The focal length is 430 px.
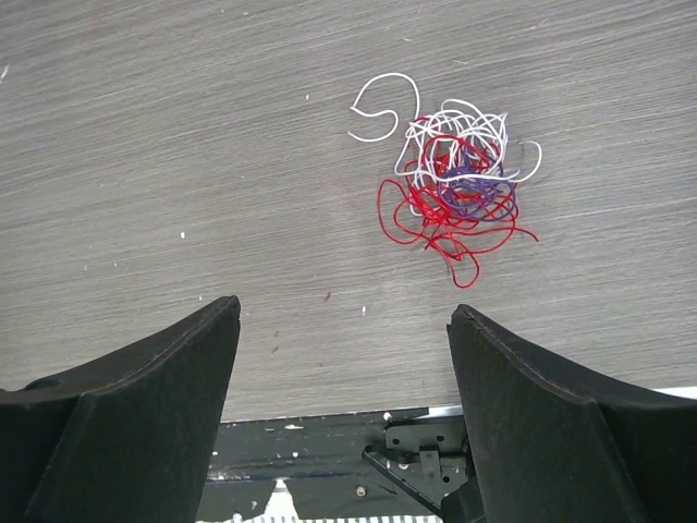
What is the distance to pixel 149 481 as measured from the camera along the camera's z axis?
0.086 meters

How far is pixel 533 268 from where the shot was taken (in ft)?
1.177

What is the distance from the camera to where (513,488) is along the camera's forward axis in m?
0.093

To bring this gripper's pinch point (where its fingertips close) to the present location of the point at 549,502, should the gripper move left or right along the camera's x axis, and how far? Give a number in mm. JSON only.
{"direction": "right", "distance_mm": 40}

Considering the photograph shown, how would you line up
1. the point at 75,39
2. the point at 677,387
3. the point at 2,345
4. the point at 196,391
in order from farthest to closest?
the point at 2,345 > the point at 75,39 > the point at 677,387 > the point at 196,391

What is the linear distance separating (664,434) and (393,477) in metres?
0.388

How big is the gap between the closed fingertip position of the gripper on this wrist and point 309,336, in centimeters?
25.7

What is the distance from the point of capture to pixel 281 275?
1.297 ft

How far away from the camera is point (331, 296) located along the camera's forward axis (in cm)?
39.0

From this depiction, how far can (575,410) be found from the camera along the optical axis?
0.067 metres

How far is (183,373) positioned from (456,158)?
0.944 ft

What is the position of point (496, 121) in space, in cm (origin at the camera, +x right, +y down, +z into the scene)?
(12.0, -11.5, 35.0)

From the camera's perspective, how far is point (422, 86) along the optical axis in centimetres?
35.4

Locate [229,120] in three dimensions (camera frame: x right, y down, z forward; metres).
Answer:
(-0.109, -0.127, 0.384)

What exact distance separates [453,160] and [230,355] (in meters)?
0.254

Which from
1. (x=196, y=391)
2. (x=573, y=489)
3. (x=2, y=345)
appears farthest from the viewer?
(x=2, y=345)

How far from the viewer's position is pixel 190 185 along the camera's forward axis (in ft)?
1.307

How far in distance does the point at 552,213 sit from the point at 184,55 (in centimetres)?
35.1

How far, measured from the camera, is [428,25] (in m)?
0.348

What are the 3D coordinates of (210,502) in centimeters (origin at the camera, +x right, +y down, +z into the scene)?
(-14.4, 24.9, 43.6)

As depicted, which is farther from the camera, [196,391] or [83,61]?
[83,61]

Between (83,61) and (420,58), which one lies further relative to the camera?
(83,61)

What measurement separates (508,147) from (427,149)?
6.6 centimetres

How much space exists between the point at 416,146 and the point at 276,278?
6.78 inches

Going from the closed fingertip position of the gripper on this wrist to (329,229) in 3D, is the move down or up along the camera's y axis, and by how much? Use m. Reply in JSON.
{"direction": "up", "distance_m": 0.046}

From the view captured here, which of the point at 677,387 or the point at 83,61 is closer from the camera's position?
the point at 677,387

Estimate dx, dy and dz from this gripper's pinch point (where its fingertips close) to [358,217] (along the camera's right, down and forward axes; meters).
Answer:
(0.010, -0.057, 0.228)
